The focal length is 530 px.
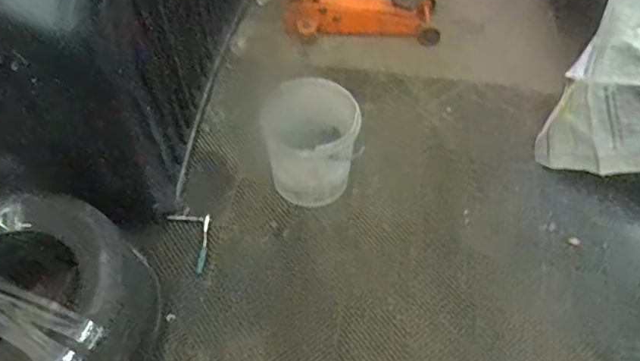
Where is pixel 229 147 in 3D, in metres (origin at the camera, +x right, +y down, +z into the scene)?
(-0.356, -0.130, 2.114)

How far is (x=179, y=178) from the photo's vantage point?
5.727 feet

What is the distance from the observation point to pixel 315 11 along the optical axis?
214.8 centimetres

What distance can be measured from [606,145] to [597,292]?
460 mm

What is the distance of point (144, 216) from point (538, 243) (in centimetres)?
123.5

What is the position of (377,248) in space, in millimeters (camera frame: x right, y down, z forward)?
(191, 226, 1773)

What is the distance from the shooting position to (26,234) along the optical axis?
53.29 inches

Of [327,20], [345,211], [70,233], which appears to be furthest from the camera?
[327,20]

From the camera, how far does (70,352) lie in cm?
113.7

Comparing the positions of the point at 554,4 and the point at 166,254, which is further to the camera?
the point at 554,4

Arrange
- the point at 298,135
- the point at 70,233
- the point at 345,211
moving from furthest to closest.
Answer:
the point at 345,211, the point at 298,135, the point at 70,233

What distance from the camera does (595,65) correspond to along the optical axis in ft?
4.804

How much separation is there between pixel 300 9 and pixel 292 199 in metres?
0.907

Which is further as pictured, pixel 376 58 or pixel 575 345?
pixel 376 58

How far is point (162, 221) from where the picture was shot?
1.638m

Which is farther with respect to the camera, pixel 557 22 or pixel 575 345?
pixel 557 22

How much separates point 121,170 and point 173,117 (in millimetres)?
315

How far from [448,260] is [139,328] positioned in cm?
98.5

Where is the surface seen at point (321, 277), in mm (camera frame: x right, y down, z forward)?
(5, 313, 1728)

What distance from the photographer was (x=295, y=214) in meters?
1.747

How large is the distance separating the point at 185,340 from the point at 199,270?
0.654 ft

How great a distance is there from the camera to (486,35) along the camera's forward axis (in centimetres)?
221.5

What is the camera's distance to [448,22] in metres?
2.236
